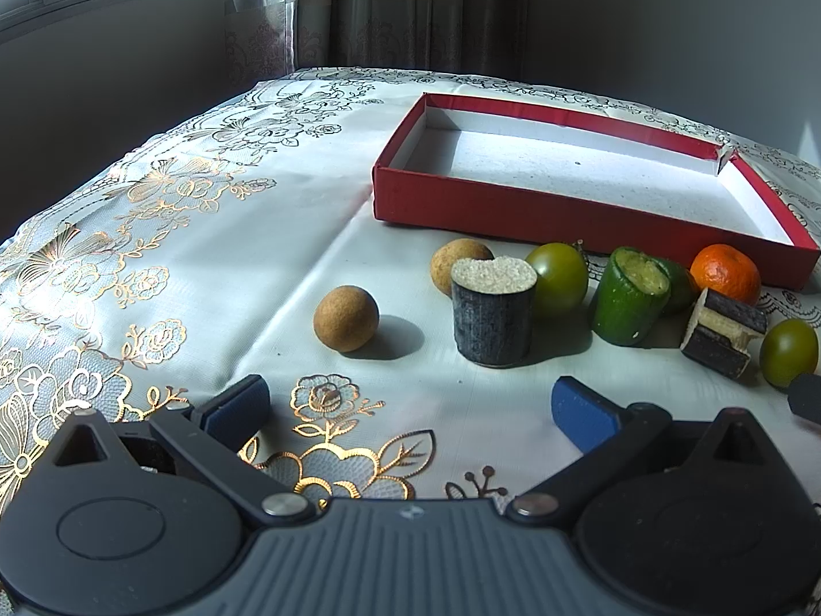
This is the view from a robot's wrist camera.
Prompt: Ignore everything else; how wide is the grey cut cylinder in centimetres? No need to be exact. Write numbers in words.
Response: Three centimetres.

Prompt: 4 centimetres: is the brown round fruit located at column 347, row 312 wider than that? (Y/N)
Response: N.

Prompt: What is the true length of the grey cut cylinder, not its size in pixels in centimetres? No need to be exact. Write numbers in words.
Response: Four centimetres.

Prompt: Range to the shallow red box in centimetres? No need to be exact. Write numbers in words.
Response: Thirty-two centimetres.

